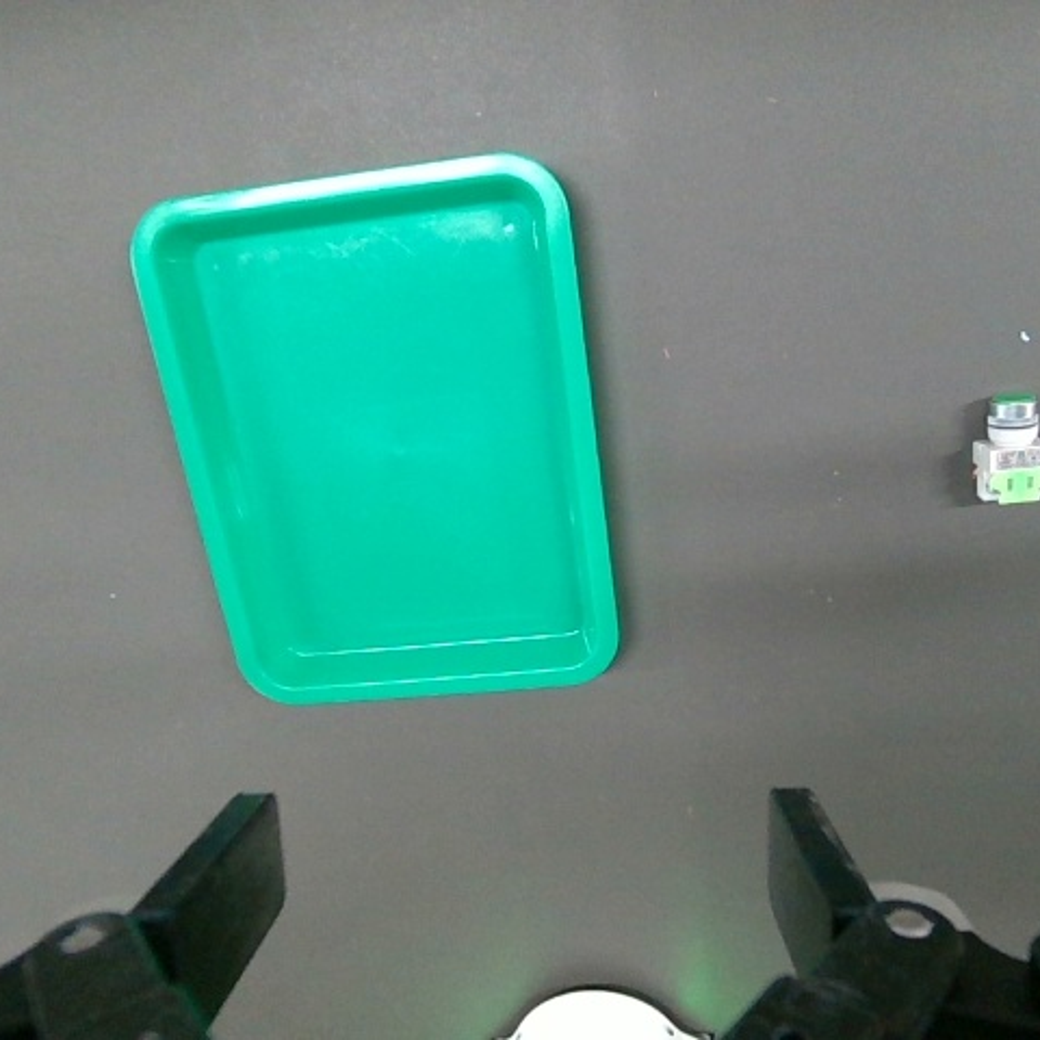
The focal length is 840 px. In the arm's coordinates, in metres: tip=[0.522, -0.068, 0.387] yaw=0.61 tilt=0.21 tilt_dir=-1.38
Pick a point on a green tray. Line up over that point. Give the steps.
Green tray: at (369, 334)
Spot straight below the gripper: (616, 457)
Gap right in the image ~ -0.155 m
Gap up in the image ~ 0.079 m
Image right, in the arm's axes = (cos(yaw), sin(yaw)) = (cos(0.61), sin(0.61)) = (0.820, 0.573)
Image up, in the arm's axes = (-sin(yaw), cos(yaw)) = (-0.573, 0.820)
Move = gap right * image right + gap up * image up = -0.155 * (0.820, 0.573) + 0.079 * (-0.573, 0.820) = (-0.172, -0.024) m
Target = tip + move = (0.522, -0.068) + (-0.172, -0.024) = (0.350, -0.092) m
Distance to move = sqrt((-0.172)**2 + (-0.024)**2) = 0.174 m
Lined up before moving (within 0.02 m)? 0.174 >= 0.02, so no
